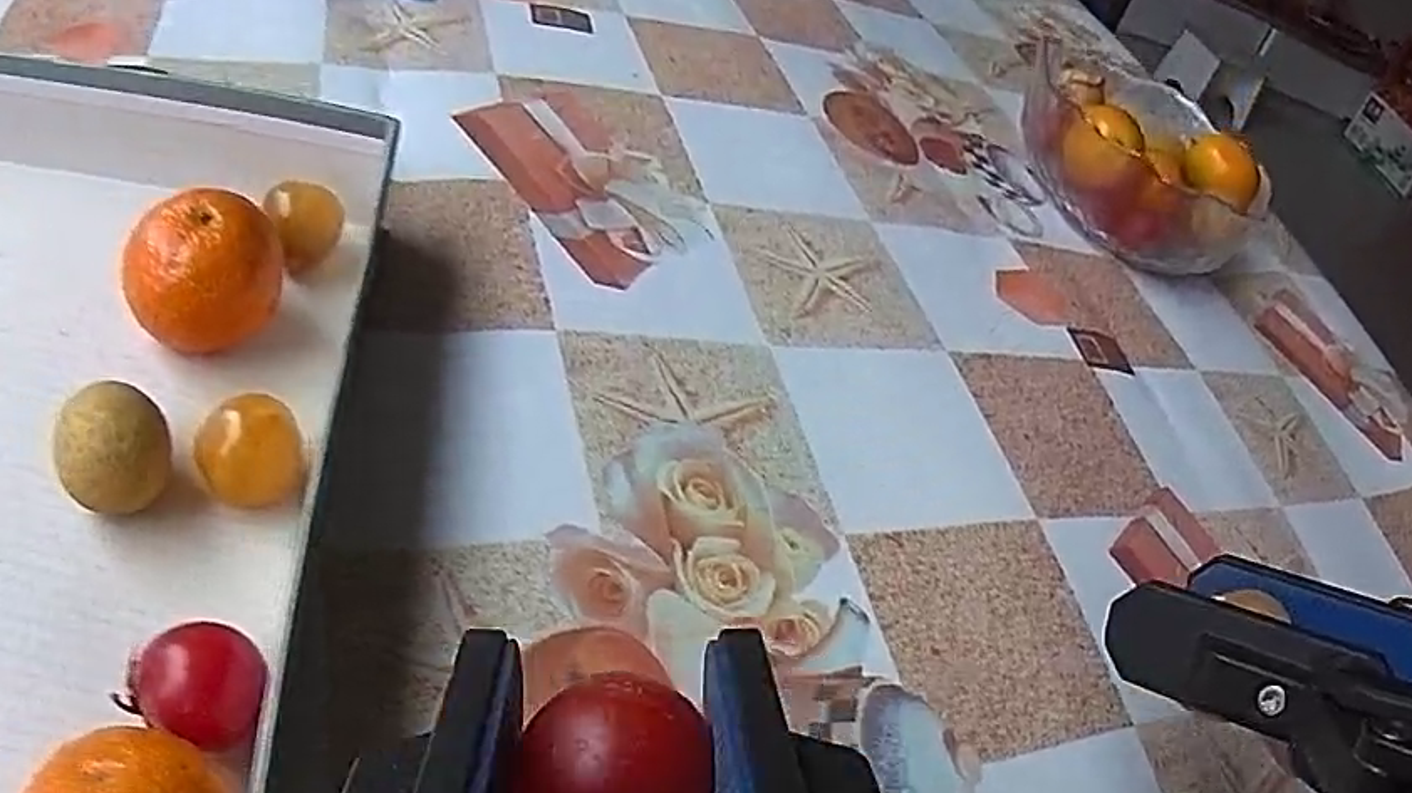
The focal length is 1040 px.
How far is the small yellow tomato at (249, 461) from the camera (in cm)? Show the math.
Actual size ≈ 2.3 cm
Opposite edges: (249, 393), (249, 507)
Size in the image = 507 − 393 = 114 px
Distance from the camera = focal length × actual size ÷ size in the image = 1040 × 2.3 ÷ 114 = 21.0 cm
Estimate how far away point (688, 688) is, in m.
0.212
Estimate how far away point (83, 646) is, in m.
0.175
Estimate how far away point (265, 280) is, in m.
0.227
